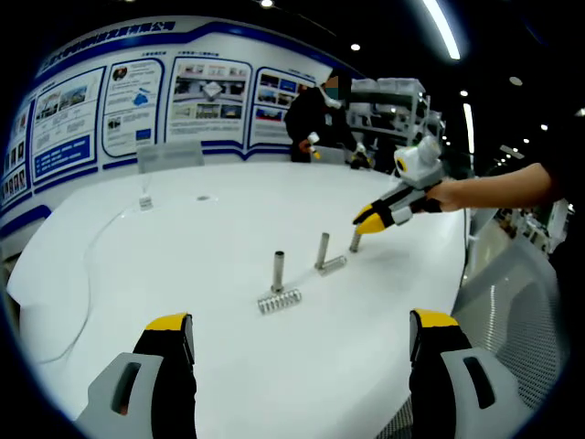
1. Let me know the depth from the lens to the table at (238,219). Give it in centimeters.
That's 41.3 cm.
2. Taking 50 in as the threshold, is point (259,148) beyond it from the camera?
yes
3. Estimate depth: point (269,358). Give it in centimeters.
It's about 15.3 cm away.
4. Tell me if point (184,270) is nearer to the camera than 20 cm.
no
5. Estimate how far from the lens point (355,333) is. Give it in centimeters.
Estimated at 18.8 cm.
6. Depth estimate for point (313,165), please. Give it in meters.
Around 1.311 m.
